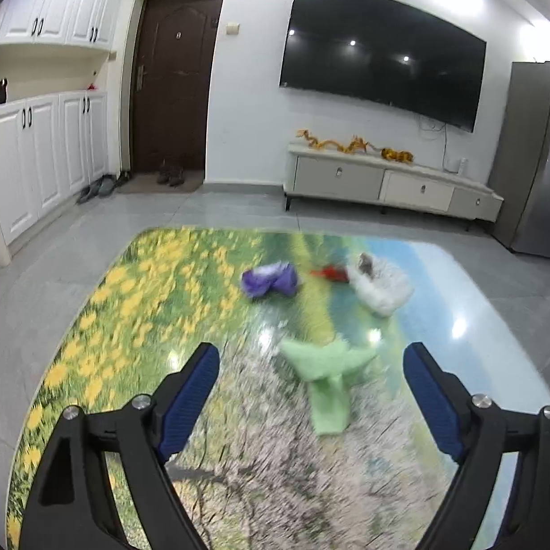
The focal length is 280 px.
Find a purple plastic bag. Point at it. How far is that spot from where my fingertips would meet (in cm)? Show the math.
Where the fingertips would meet: at (311, 342), depth: about 13.1 cm
Purple plastic bag: at (279, 277), depth: about 32.8 cm
Forward = object depth - fingertip depth = 32.8 - 13.1 = 19.7 cm
Right of the fingertips: about -3.8 cm
Down from the fingertips: about -2.7 cm
Total distance = sqrt(forward^2 + right^2 + down^2) = sqrt(19.7^2 + (-3.8)^2 + (-2.7)^2) = 20.2 cm
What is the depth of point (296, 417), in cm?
20.6
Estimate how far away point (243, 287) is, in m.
0.330
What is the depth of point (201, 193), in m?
1.948
